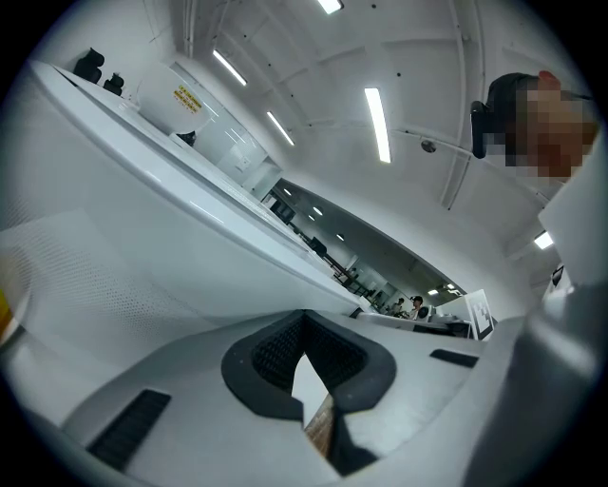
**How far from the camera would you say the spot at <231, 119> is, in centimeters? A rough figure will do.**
327 centimeters

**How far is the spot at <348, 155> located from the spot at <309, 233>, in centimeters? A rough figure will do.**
289 centimeters

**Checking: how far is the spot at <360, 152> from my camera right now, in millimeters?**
3110 millimeters

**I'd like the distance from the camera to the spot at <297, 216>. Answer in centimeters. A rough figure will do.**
561 centimeters

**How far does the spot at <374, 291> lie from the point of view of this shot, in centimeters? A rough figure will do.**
394 centimeters

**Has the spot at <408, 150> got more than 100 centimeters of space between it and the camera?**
yes

